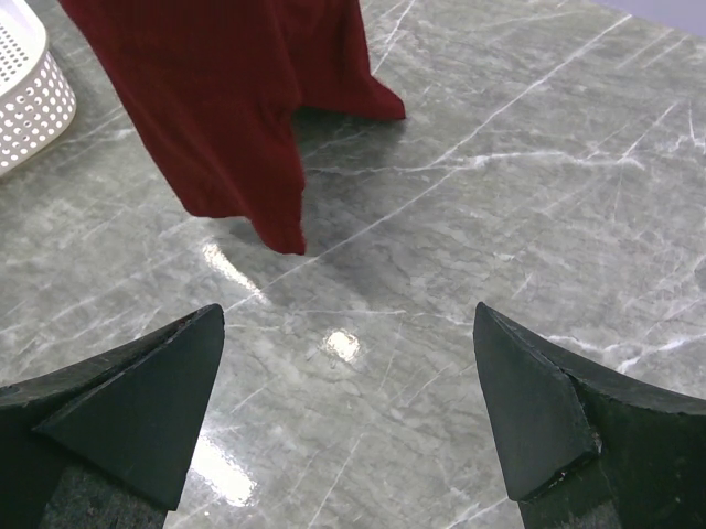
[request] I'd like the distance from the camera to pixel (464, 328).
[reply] It's 0.348 m away.
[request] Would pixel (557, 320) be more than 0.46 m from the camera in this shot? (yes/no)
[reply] No
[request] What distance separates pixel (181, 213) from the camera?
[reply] Around 0.419 m.
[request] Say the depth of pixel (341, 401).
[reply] It's about 0.332 m away.
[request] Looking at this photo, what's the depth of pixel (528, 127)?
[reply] It's roughly 0.429 m from the lens.
